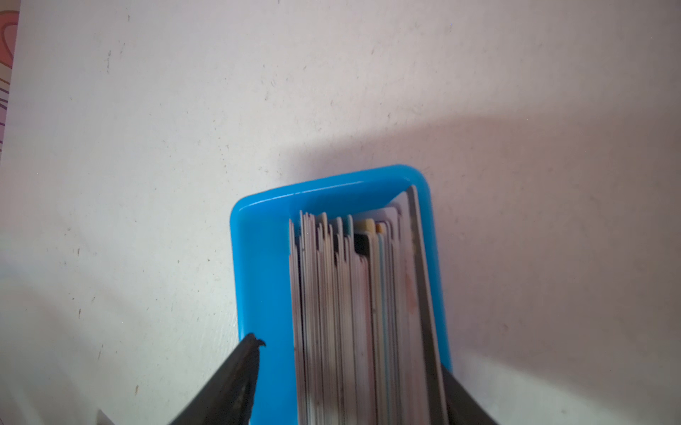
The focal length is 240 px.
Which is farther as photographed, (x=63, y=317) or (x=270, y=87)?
(x=63, y=317)

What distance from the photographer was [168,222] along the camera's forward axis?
0.20 meters

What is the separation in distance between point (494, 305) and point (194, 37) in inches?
10.76

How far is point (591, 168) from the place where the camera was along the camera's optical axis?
9.5cm

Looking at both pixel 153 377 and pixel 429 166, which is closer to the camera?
pixel 429 166

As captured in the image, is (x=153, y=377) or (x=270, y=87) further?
(x=153, y=377)

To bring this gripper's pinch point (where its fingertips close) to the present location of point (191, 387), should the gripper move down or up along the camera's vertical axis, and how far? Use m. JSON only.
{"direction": "down", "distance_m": 0.080}

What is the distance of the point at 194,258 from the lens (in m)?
0.19

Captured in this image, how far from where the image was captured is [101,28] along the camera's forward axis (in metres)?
0.27

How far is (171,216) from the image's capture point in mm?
205

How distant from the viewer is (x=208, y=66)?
7.55 inches

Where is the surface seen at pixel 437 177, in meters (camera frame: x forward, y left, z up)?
(0.119, -0.055, 0.016)

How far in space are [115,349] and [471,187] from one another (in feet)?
1.09

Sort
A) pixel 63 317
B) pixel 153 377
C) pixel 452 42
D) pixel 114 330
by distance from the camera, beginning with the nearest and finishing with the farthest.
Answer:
pixel 452 42
pixel 153 377
pixel 114 330
pixel 63 317

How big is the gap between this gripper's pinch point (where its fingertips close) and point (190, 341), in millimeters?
151

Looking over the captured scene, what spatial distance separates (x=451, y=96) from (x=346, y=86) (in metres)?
0.06

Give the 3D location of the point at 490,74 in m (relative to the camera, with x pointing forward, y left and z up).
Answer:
(0.111, -0.076, 0.060)

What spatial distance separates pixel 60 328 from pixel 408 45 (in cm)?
45.3

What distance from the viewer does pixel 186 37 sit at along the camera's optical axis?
0.674 ft

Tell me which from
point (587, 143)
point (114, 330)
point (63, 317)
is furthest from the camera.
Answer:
point (63, 317)

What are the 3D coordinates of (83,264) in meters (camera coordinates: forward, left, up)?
(0.267, 0.271, -0.055)

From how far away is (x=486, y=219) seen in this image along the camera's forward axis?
110 millimetres

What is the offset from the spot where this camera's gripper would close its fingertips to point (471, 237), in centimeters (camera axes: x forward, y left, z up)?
(1.8, -6.9, 3.9)

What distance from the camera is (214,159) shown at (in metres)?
0.18

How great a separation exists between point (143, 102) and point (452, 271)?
29.1 cm

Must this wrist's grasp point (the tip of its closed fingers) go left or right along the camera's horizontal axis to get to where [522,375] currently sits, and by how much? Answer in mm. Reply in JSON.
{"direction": "right", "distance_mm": 86}
